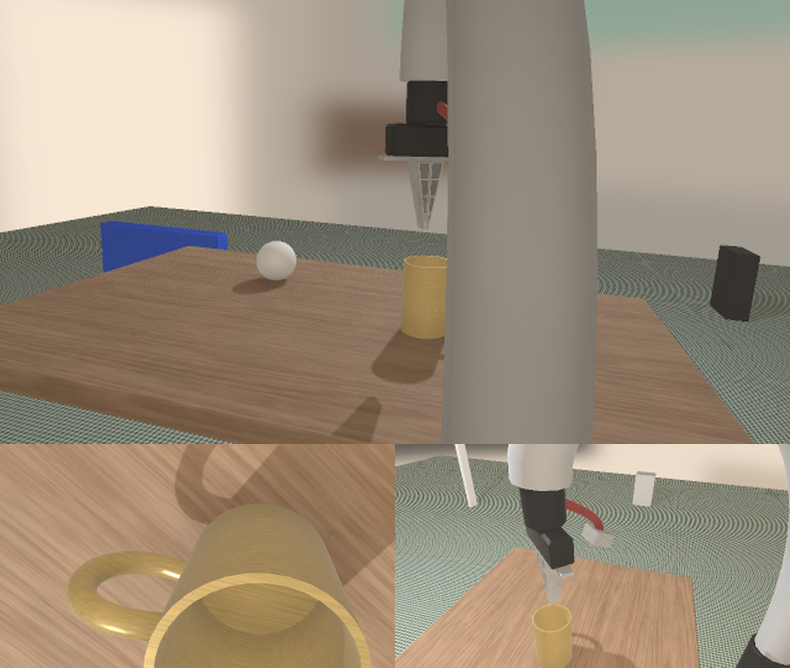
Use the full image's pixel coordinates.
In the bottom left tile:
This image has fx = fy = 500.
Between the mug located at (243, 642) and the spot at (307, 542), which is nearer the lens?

the spot at (307, 542)

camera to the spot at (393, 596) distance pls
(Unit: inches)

approximately 9.3 inches

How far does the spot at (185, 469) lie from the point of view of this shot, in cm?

approximately 23.3 centimetres

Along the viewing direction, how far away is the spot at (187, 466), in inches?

approximately 9.1 inches

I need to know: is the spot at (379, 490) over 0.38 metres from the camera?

no

